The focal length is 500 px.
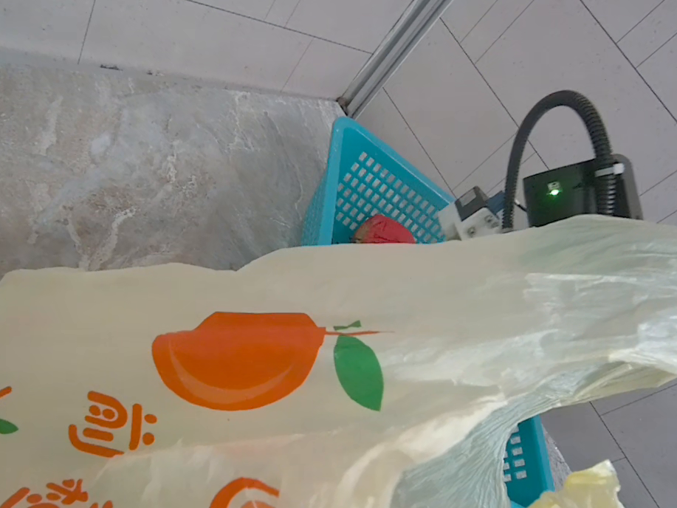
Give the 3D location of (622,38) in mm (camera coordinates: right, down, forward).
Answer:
(337, -236, 667)

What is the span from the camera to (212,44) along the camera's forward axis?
1.978 ft

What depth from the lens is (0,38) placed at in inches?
17.54

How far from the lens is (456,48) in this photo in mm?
777

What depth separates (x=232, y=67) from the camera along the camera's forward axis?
64.8cm

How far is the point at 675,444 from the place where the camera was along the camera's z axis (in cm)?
66.0

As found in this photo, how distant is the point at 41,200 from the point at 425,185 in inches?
16.54

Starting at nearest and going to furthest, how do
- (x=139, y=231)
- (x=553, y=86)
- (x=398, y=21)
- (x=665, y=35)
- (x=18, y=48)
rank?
(x=139, y=231) < (x=18, y=48) < (x=665, y=35) < (x=553, y=86) < (x=398, y=21)

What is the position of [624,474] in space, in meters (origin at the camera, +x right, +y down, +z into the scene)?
(0.393, 0.290, 0.694)

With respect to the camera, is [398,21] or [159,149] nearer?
[159,149]

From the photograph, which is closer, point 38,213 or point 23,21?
point 38,213

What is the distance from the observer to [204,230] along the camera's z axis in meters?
0.47

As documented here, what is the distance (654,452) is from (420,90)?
0.58m

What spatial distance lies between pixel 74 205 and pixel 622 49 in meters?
0.65

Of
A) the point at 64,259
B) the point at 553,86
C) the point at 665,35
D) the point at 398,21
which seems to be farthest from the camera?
the point at 398,21

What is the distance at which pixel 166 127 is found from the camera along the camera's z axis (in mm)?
522

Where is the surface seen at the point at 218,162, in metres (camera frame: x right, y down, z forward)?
(-0.135, -0.090, 0.544)

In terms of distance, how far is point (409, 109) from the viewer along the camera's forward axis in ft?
2.71

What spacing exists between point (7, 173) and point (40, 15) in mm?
171

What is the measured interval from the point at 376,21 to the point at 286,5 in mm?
173

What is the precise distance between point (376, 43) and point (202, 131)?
0.35 meters

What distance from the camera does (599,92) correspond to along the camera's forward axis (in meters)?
0.69
